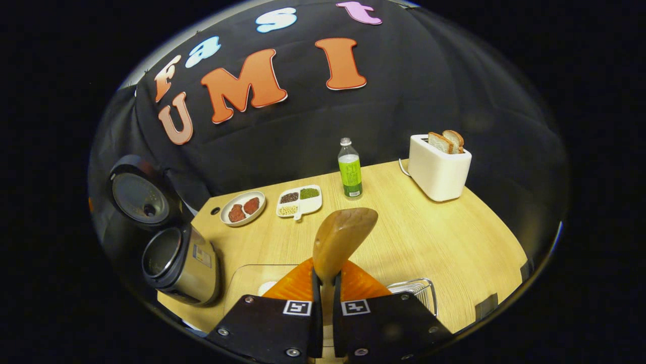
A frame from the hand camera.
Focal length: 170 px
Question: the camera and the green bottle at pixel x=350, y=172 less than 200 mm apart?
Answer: No.

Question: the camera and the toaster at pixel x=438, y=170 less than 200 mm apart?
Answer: No.

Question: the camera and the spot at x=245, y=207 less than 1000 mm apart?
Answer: Yes.

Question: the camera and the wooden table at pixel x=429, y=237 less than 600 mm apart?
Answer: Yes.

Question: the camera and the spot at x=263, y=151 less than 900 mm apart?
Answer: Yes.

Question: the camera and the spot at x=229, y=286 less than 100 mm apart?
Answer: No.

